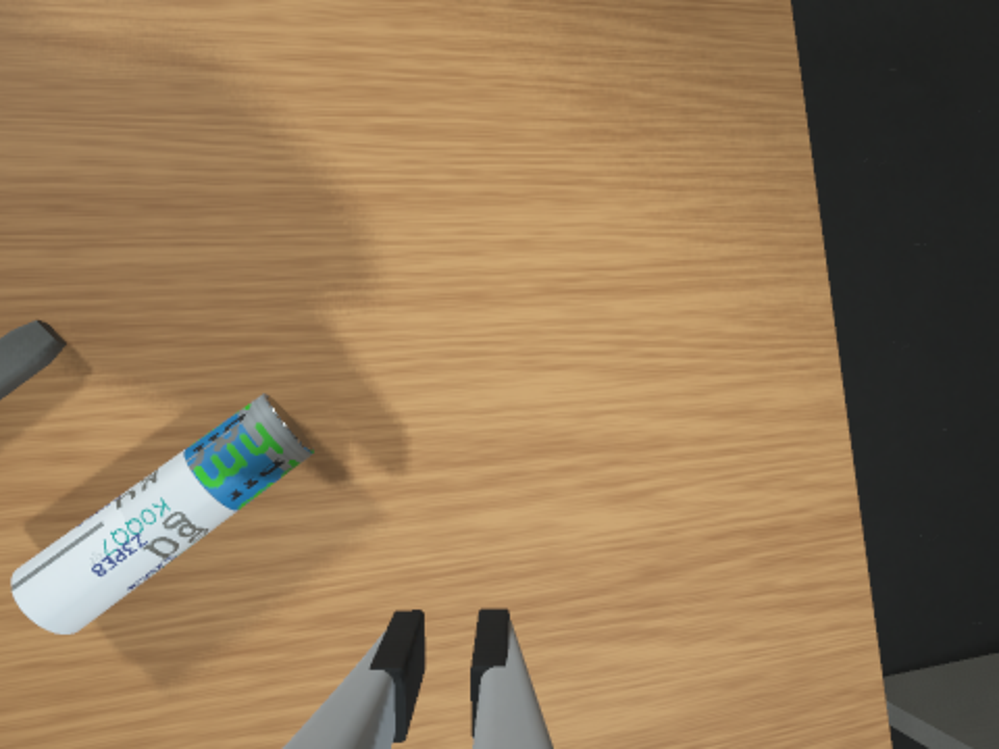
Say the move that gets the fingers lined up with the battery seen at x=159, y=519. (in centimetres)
Left by 7.4 centimetres, up by 1.8 centimetres.
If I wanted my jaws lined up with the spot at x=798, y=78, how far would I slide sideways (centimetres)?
Right by 11.8 centimetres.
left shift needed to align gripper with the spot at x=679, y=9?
Nope.
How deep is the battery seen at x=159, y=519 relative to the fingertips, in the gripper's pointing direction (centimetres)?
2.5 centimetres.
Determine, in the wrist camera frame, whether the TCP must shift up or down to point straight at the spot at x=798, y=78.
Up.
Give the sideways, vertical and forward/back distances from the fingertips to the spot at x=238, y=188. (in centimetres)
Left by 6.9 centimetres, up by 10.6 centimetres, forward by 6.1 centimetres.
